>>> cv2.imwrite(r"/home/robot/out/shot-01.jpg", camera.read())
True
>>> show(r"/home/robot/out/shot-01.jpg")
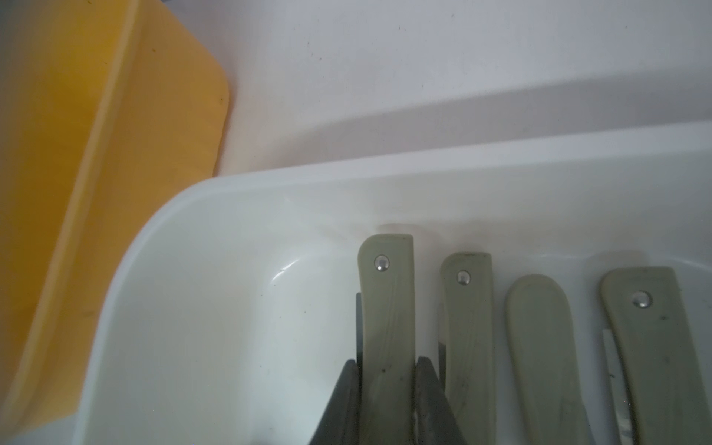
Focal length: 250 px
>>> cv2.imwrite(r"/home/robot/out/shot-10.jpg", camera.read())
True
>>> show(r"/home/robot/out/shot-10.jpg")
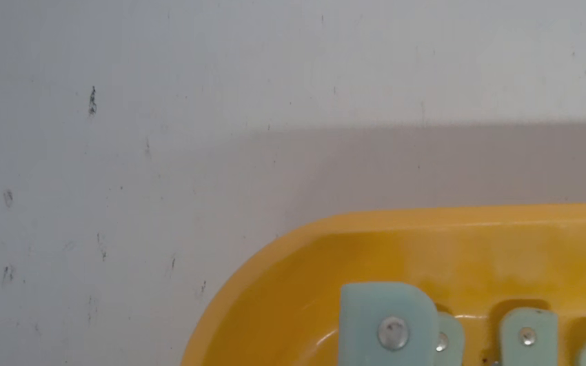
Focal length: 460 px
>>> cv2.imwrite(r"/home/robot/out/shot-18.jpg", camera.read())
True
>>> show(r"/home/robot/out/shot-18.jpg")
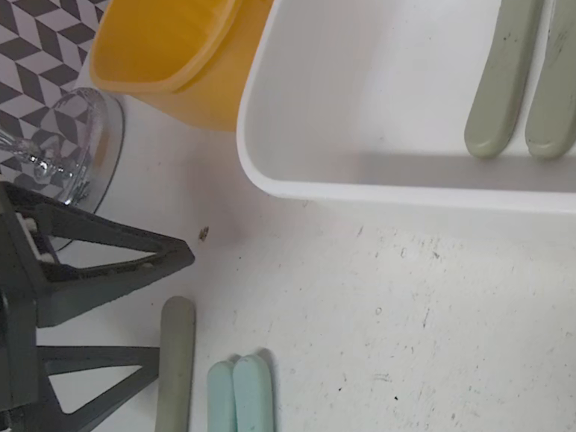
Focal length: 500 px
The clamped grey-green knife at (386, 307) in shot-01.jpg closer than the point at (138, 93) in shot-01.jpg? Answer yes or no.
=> Yes.
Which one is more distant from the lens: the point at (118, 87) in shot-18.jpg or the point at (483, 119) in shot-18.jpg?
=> point at (118, 87) in shot-18.jpg
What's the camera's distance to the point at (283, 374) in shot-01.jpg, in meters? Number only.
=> 0.127
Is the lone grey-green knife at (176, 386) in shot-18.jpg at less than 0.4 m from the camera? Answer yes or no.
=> Yes.
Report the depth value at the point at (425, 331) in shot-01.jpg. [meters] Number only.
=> 0.106
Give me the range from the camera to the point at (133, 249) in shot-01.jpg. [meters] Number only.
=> 0.088
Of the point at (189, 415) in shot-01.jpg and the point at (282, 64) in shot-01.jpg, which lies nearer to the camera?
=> point at (189, 415) in shot-01.jpg
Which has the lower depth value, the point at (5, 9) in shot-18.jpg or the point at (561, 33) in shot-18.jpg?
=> point at (561, 33) in shot-18.jpg
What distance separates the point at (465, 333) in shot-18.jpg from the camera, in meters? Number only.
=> 0.203
